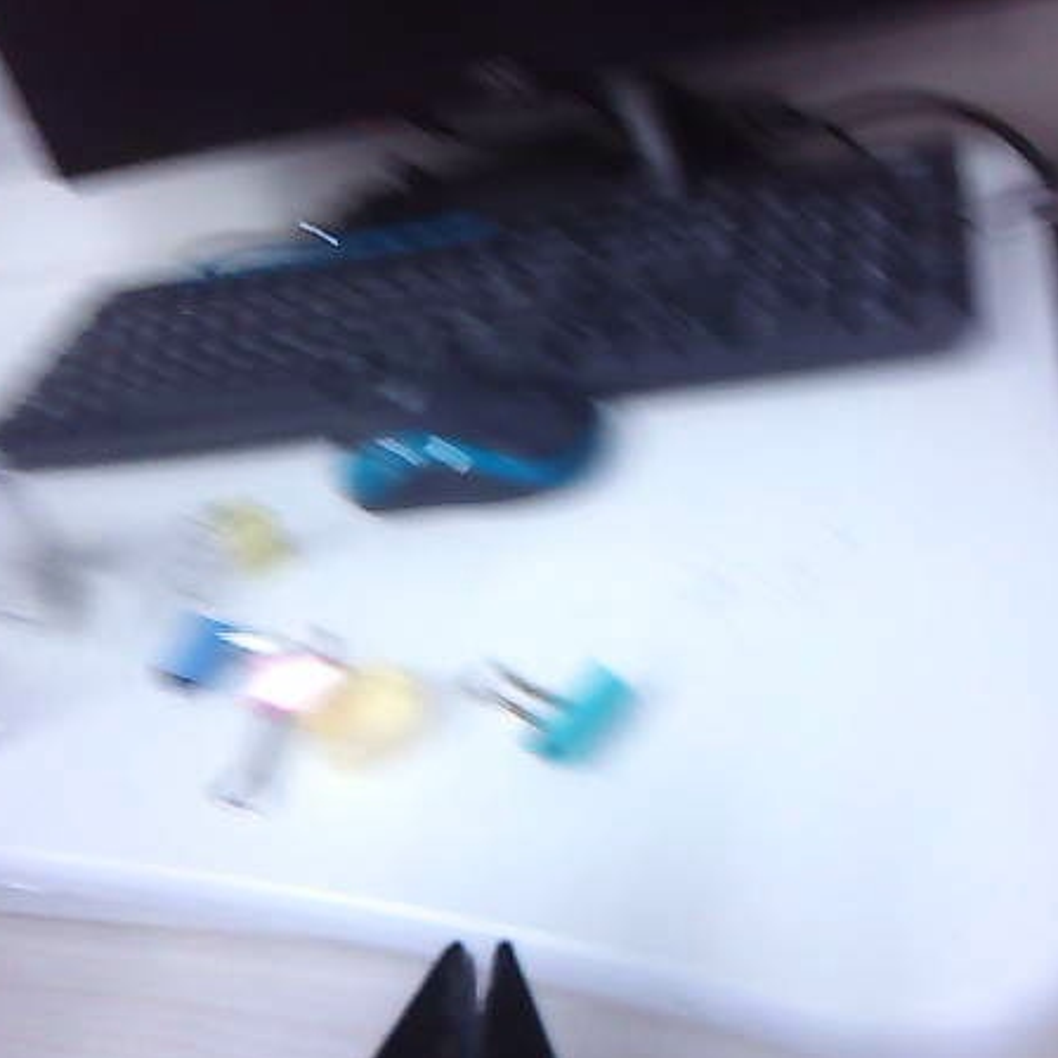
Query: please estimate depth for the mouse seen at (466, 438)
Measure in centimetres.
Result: It's 35.6 cm away.
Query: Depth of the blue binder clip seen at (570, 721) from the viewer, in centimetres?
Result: I'd estimate 26.7 cm.
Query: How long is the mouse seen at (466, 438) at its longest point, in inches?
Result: Looks like 3.3 in.
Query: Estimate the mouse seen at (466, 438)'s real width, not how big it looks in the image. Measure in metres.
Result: Somewhere near 0.046 m.
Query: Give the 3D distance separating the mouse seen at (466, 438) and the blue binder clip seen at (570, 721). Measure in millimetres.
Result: About 125 mm.
